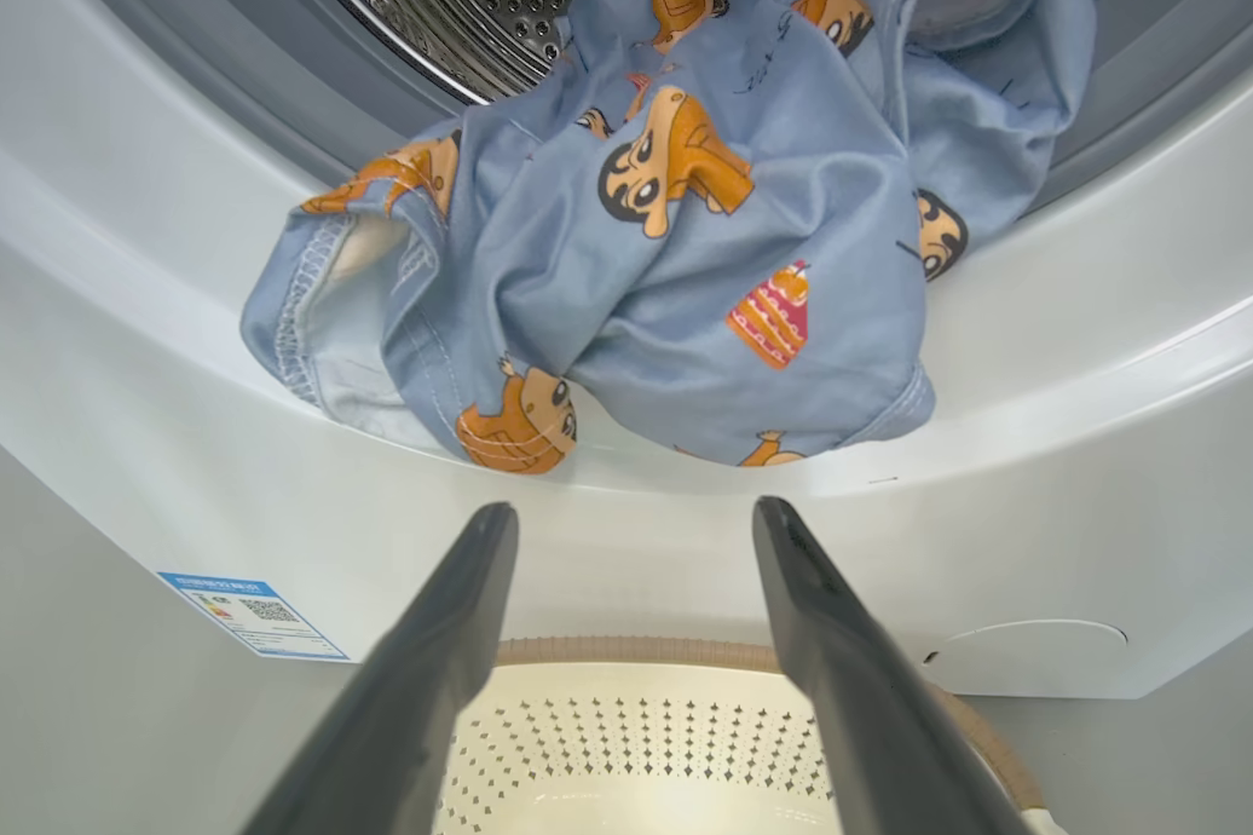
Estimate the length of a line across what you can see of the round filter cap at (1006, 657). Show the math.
Real size ≈ 10.7 cm
Endpoints: (927, 657), (1118, 657)
Apparent size = 1118 - 927 = 191 px
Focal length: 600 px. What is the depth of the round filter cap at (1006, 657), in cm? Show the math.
Distance = focal length × real size / apparent size = 600 × 10.7 / 191 = 33.6 cm
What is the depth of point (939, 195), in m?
0.153
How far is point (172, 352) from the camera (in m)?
0.199
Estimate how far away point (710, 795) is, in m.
0.349
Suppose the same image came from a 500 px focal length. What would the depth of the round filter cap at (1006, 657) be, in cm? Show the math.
Distance = focal length × real size / apparent size = 500 × 10.7 / 191 = 28.0 cm
